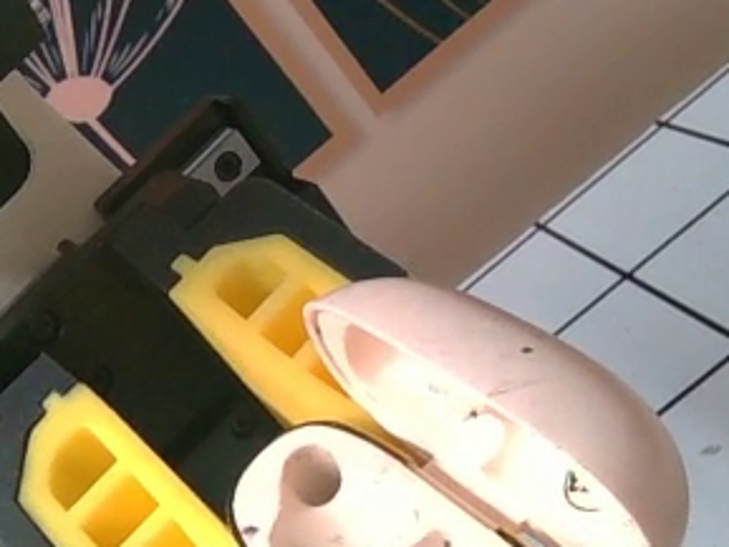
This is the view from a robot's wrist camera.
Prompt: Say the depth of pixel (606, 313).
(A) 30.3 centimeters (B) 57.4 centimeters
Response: B

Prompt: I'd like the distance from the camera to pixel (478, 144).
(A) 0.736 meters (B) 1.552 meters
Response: A

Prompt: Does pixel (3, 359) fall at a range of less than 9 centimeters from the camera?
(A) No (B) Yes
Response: A

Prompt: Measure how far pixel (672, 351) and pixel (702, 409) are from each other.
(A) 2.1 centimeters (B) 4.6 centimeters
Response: B

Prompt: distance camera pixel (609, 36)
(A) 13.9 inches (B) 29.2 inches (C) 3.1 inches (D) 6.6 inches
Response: B

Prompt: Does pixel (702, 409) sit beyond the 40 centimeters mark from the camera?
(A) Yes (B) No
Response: A

